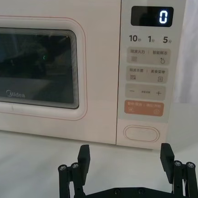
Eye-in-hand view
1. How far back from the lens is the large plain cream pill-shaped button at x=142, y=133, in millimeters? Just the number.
289
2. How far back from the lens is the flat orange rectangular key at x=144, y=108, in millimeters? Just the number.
273
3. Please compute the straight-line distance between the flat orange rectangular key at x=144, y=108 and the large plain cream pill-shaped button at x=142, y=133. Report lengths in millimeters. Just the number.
44
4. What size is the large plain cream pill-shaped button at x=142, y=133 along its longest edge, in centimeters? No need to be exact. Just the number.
6
